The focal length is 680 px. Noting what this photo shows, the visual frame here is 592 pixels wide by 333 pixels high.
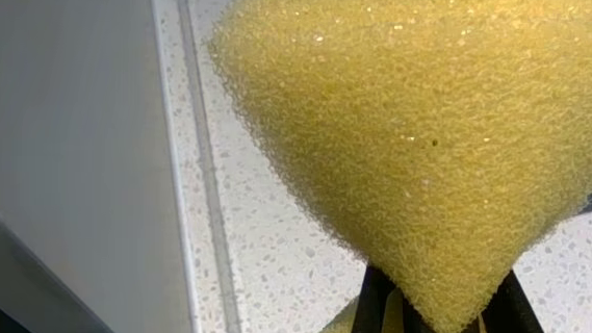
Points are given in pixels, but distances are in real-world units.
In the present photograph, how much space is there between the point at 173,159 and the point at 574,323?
21.9cm

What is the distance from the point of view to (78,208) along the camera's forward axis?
18.8 centimetres

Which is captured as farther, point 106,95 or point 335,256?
point 335,256

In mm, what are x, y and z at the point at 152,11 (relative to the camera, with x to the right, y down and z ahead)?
(-76, -82, 395)

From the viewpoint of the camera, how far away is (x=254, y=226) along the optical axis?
14.78 inches

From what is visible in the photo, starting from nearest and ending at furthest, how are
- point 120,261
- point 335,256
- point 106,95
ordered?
point 120,261 < point 106,95 < point 335,256

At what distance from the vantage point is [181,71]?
38.3 cm

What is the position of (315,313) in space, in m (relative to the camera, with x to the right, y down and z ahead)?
(0.010, 0.076, 0.345)

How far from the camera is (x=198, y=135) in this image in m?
0.364

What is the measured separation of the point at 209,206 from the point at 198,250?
0.027m

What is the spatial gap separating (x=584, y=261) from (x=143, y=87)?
0.237 metres

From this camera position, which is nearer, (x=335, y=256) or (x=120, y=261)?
(x=120, y=261)

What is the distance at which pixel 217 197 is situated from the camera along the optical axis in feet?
1.263

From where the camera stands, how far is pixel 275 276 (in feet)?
1.177

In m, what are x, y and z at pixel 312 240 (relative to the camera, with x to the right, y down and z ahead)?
(0.009, 0.041, 0.367)

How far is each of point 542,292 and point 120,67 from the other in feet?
0.745

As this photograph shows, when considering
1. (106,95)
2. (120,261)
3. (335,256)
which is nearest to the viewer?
(120,261)

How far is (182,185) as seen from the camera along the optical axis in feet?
1.121

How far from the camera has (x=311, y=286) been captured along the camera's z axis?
0.353 m

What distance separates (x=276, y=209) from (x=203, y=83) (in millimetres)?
94

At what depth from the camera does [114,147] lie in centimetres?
24.7

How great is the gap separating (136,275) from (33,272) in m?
0.078

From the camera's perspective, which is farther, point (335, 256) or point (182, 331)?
point (335, 256)
